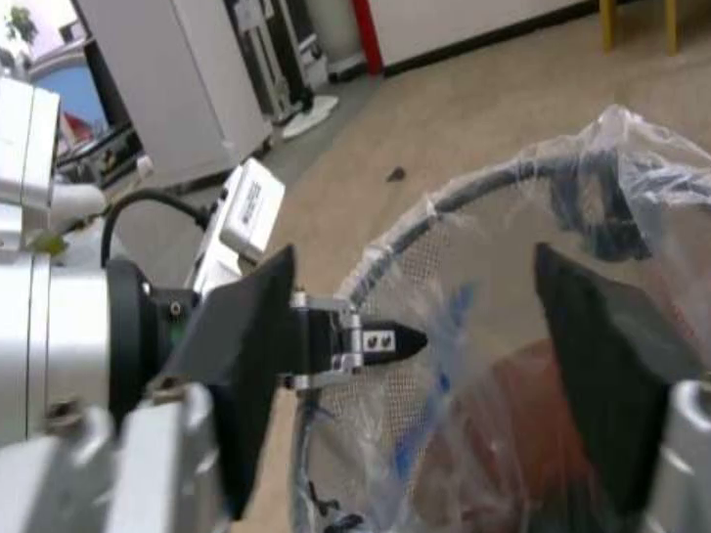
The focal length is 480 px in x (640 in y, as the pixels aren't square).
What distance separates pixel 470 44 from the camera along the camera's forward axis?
2196mm

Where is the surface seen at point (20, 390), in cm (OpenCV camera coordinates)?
(-13.3, 3.7, 19.4)

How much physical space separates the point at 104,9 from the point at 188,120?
1.504 feet

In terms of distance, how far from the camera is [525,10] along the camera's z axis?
2.041m

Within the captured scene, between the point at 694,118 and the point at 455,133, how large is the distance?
2.319 feet

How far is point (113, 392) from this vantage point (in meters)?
0.217

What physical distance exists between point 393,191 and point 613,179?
4.083ft

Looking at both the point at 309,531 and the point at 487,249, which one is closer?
the point at 309,531

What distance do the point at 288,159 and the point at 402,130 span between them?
55.6 centimetres

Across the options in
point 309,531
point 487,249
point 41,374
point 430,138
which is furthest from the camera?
point 430,138

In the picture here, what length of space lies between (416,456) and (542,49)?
188.4 cm

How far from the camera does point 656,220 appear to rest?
22.7 cm

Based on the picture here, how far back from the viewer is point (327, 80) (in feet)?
9.215

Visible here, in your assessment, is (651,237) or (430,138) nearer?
(651,237)

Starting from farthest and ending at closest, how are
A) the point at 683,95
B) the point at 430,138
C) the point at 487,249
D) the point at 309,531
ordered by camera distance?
the point at 430,138 → the point at 683,95 → the point at 487,249 → the point at 309,531

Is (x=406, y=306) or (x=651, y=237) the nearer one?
(x=651, y=237)

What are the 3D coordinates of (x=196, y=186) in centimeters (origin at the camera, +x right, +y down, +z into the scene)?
(-72.6, -27.4, 222.4)

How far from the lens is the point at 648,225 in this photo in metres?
0.231

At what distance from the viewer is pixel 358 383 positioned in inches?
11.51

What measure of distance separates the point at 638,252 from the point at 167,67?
207.9cm

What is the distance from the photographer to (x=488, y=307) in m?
0.318

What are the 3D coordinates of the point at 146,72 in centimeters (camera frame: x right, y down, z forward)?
(-87.9, -61.2, 206.6)

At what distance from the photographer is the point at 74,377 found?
0.678 ft
